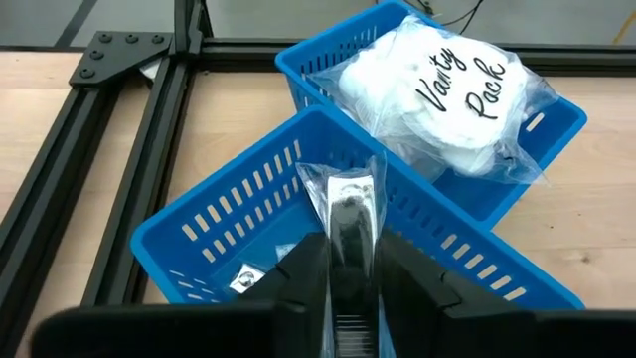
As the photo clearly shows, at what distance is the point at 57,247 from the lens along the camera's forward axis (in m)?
0.183

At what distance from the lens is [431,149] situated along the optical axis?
164 millimetres

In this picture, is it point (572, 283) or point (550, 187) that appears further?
point (550, 187)

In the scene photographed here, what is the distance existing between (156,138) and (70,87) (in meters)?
0.114

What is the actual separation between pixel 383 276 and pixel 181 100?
210 mm

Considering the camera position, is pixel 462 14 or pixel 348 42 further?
pixel 462 14

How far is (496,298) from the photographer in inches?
2.40

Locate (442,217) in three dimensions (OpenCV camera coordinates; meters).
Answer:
(0.057, 0.016, 0.151)

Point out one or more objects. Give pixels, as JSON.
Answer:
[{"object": "clear-wrapped dark razor", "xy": [346, 203]}]

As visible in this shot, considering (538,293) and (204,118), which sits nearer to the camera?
(538,293)

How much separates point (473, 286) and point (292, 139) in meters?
0.125

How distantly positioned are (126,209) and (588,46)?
1.309 ft

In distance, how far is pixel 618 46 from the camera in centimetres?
29.2

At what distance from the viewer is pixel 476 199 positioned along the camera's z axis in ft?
0.559

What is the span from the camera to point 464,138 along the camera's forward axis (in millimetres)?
164

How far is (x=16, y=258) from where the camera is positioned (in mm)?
161

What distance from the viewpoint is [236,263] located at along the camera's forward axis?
0.184m

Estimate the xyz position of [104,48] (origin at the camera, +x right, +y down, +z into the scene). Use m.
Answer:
(-0.166, -0.103, 0.245)
